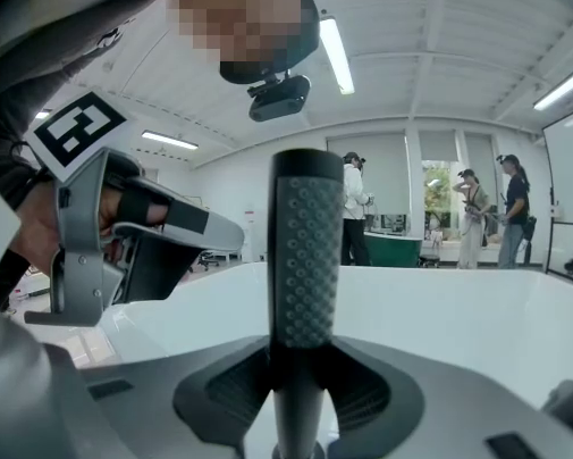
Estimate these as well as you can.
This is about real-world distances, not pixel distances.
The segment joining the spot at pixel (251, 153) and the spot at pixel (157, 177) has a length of 247 cm.
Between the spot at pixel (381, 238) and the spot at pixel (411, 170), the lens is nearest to the spot at pixel (381, 238).
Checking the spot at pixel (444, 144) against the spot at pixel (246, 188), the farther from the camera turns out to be the spot at pixel (246, 188).
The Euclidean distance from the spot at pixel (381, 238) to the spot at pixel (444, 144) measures 221 cm.
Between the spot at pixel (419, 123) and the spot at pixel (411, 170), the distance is 93 cm.
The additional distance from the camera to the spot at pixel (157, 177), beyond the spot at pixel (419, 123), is 150 cm.
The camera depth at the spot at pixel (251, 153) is 380 cm.
